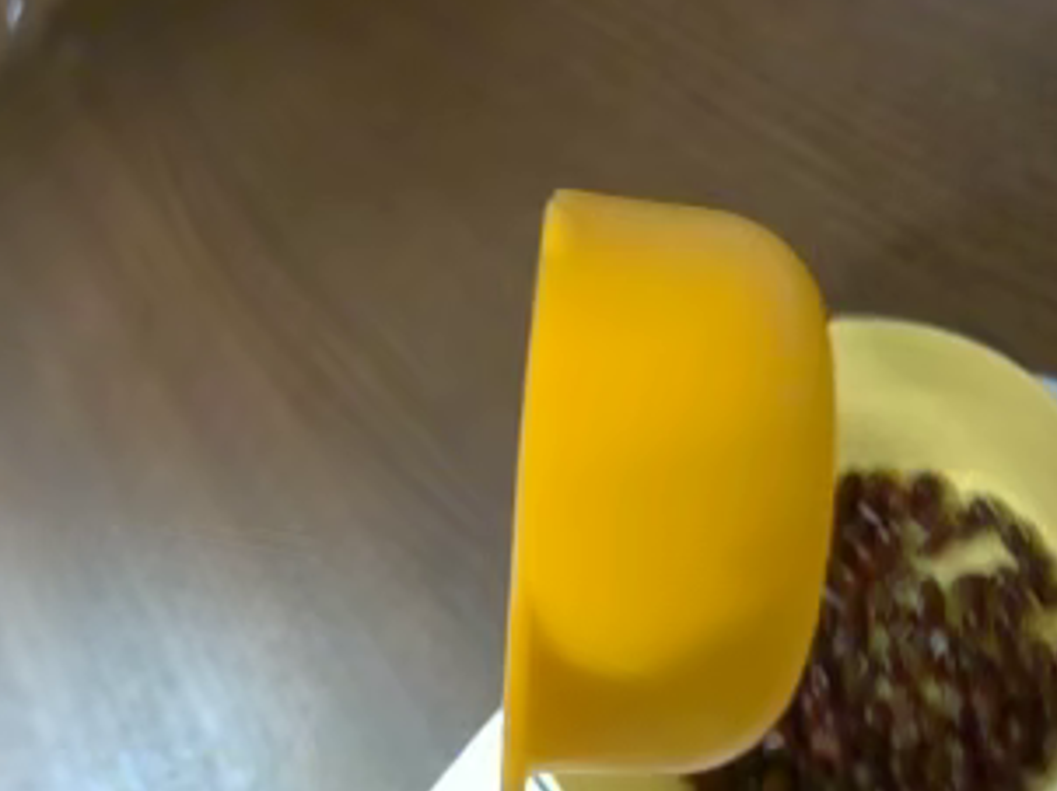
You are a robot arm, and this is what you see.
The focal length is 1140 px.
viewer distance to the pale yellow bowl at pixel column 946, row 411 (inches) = 9
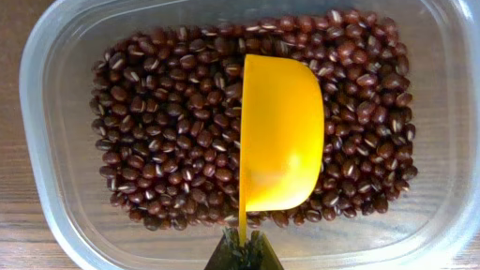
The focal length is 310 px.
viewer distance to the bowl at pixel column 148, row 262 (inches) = 8
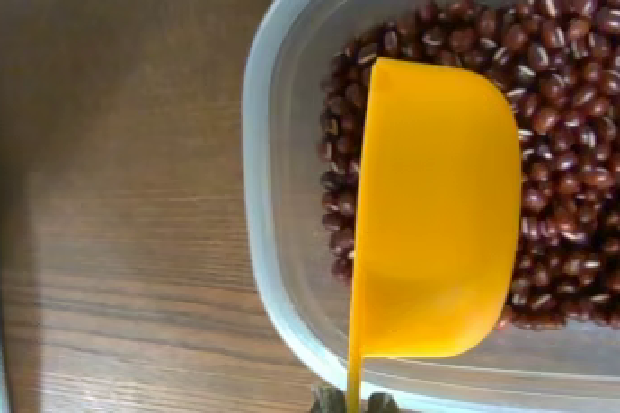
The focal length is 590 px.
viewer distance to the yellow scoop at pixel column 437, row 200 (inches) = 4
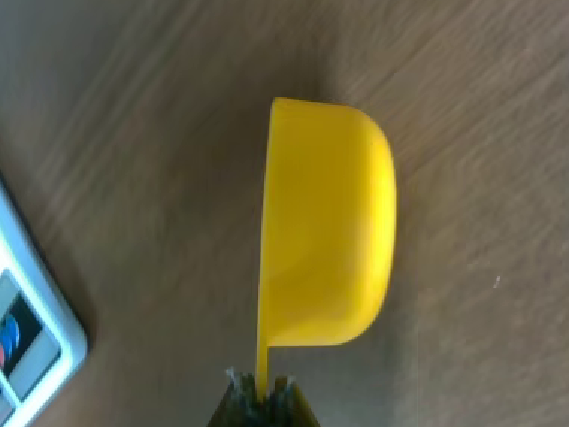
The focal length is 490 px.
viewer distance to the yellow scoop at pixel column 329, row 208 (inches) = 4
